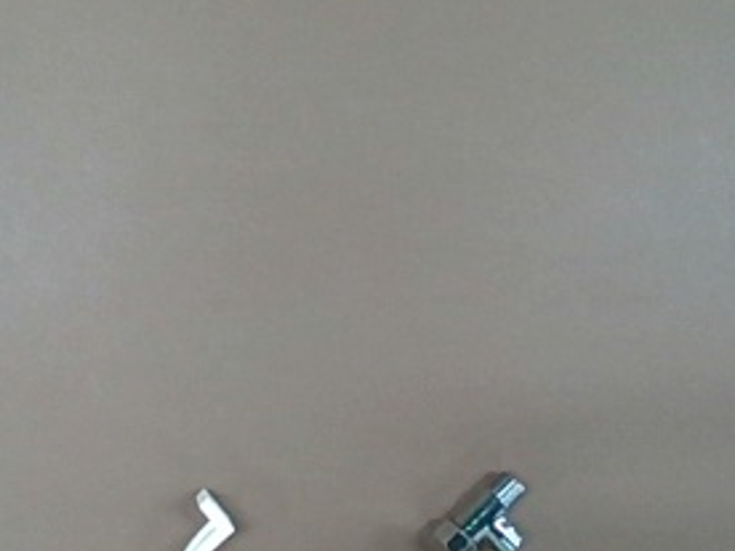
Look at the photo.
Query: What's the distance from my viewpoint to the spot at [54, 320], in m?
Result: 0.598 meters
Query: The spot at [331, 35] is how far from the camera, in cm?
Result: 62.5 centimeters
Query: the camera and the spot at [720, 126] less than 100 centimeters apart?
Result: yep
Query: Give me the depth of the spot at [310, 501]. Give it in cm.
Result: 61.6 centimeters
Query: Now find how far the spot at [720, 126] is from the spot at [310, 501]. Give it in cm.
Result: 33.3 centimeters
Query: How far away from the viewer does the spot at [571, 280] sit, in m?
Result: 0.642 meters
